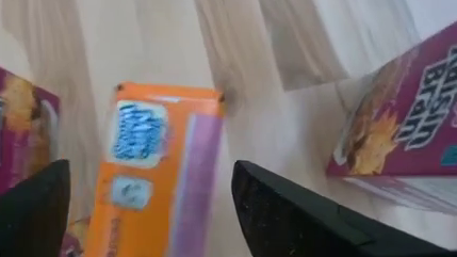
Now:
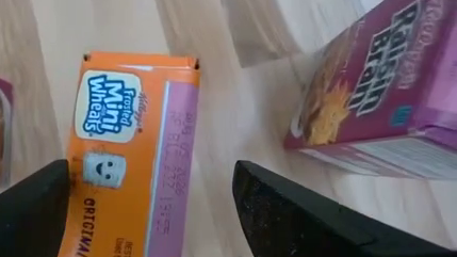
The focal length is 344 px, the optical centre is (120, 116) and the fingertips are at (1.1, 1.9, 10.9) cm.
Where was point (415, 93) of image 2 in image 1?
out of view
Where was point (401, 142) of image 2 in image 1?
[453, 182]
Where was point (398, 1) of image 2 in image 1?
[455, 35]
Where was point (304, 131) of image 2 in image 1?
[348, 159]
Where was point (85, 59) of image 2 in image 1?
[119, 88]
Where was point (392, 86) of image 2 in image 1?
[445, 124]
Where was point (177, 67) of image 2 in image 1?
[202, 100]
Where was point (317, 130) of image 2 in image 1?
[362, 159]
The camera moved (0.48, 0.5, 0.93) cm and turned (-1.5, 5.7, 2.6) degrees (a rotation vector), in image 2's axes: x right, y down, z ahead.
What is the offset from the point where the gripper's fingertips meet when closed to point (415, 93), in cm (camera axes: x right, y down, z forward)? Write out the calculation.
In image 1: out of view, so can't triangulate
Estimated depth ≈ 10.7 cm
Right of the camera = (x − centre x) × depth ÷ focal length = (415 − 120) × 10.7 ÷ 344 = 9.2 cm
Down from the camera = (y − centre y) × depth ÷ focal length = (93 − 116) × 10.7 ÷ 344 = -0.7 cm
Offset = (right, down, depth) − fingertips = (9.2, -0.7, 10.7) − (1.1, 1.9, 10.9) = (8.1, -2.6, -0.2) cm
Would closing now pinch that exact spot? no
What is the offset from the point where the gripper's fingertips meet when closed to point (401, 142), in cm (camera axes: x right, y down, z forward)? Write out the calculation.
In image 1: (453, 182)
Lens distortion: small
Without the rotation = (453, 182) rotated by (1.5, -5.7, -2.6) degrees = (393, 155)
Parallax in y = 155 − 142 = 13 px
Pixels from centre = 155 − 116 = 39 px
Depth = (focal length × move down − pixels from centre × move ahead) ÷ parallax = (344 × 0.5 − 39 × 0.93) ÷ 13 = (172 − 36.27) ÷ 13 = 135.73 ÷ 13 = 10.4 cm
Right of the camera = (x − centre x) × depth ÷ focal length = (401 − 120) × 10.4 ÷ 344 = 8.5 cm
Down from the camera = (y − centre y) × depth ÷ focal length = (142 − 116) × 10.4 ÷ 344 = 0.8 cm
Offset = (right, down, depth) − fingertips = (8.5, 0.8, 10.4) − (1.1, 1.9, 10.9) = (7.4, -1.1, -0.5) cm
Would closing now pinch that exact spot? no
